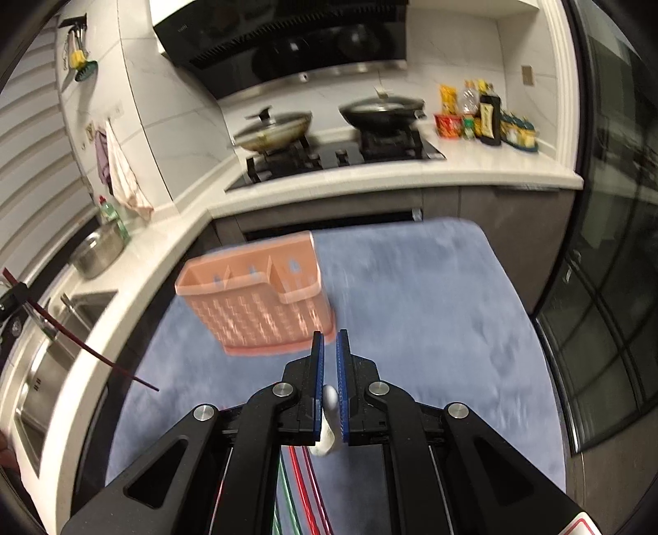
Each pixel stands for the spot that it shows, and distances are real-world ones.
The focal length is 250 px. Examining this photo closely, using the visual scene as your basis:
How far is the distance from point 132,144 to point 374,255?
0.883 metres

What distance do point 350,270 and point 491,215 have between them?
0.560 m

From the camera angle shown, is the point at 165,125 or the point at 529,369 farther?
the point at 165,125

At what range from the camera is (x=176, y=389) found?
1.107 feet

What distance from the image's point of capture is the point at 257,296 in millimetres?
286

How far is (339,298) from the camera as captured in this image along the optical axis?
0.421 m

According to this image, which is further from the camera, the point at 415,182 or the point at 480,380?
the point at 415,182

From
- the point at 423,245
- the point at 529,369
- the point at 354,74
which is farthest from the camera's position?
the point at 354,74

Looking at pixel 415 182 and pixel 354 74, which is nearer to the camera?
pixel 415 182

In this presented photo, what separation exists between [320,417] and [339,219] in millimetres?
734

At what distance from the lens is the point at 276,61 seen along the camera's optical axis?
0.766 meters

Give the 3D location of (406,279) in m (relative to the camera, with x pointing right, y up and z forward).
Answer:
(0.129, -0.004, 0.421)

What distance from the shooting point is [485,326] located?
0.320 m

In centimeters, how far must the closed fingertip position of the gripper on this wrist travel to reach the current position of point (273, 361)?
25.7

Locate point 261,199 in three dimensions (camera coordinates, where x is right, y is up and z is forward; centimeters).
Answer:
(-21.0, 23.2, 72.5)

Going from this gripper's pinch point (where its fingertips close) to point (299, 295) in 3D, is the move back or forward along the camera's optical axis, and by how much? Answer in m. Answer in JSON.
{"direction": "forward", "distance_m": 0.163}

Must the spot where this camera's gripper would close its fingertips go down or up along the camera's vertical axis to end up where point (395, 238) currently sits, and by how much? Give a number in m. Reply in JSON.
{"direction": "up", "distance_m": 0.114}

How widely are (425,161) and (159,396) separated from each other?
88.5 cm

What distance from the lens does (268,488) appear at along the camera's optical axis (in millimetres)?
43

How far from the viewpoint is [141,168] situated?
2.145 ft

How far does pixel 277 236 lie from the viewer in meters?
0.829

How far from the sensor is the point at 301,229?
0.801 metres

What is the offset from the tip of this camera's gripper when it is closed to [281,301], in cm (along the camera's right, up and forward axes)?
(-5.9, 0.7, 16.3)

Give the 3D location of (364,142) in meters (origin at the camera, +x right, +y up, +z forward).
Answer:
(0.127, 0.510, 0.869)

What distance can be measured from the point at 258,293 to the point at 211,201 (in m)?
0.666

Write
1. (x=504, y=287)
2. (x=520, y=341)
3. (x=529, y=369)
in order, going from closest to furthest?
(x=529, y=369) → (x=520, y=341) → (x=504, y=287)

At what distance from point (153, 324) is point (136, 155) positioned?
601mm
